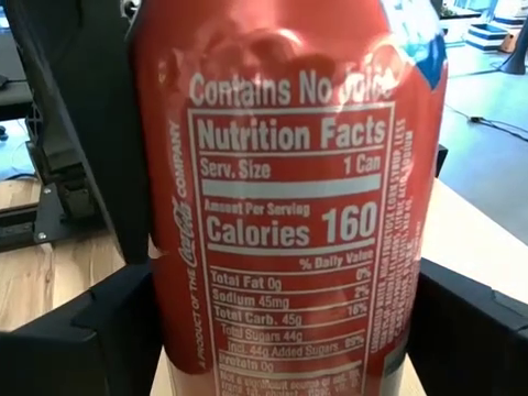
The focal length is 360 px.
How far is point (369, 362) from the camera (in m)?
0.073
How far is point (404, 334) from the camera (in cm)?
7.8
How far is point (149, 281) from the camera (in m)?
0.080
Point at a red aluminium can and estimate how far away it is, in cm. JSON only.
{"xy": [293, 86], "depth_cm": 5.3}
